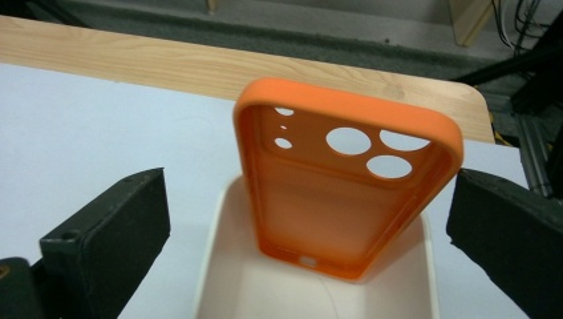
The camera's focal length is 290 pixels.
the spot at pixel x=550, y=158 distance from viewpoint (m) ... 0.93
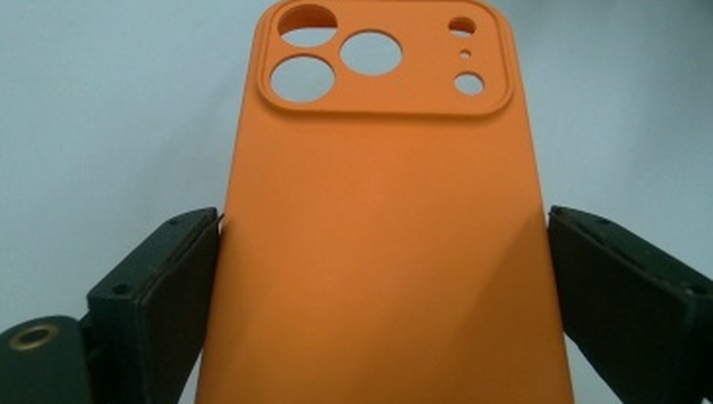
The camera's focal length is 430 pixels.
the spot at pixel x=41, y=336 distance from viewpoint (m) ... 0.06
